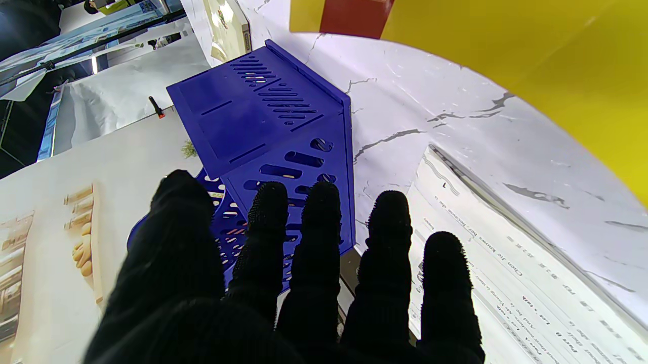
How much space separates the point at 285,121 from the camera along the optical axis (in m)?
0.23

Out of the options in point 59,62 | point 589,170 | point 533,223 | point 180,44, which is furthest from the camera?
point 180,44

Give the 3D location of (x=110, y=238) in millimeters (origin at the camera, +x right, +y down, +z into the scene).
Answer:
(-561, 131, 761)

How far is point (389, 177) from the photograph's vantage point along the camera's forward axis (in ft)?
0.77

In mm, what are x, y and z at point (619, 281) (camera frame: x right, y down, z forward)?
(126, 37, 110)

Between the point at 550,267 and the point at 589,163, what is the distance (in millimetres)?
61

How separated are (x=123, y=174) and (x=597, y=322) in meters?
1.13

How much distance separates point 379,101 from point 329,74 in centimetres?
6.5

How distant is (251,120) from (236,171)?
0.173 ft

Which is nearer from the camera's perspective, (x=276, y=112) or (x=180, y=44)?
(x=276, y=112)

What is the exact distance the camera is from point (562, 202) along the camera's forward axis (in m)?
0.12

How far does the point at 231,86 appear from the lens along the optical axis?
27.6 centimetres

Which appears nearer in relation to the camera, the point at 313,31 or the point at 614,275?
the point at 313,31

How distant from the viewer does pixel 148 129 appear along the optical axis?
3.492ft

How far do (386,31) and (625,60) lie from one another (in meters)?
0.06

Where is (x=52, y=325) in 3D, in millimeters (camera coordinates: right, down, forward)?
(-600, 309, 623)

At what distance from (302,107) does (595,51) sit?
0.19m

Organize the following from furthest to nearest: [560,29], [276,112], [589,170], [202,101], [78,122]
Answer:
[78,122] → [202,101] → [276,112] → [589,170] → [560,29]

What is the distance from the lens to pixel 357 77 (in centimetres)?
20.1

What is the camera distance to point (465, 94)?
130 mm

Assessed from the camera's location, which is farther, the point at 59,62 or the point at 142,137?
the point at 59,62

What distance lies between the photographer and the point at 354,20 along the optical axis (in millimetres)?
85

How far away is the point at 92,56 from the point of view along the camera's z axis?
1360mm
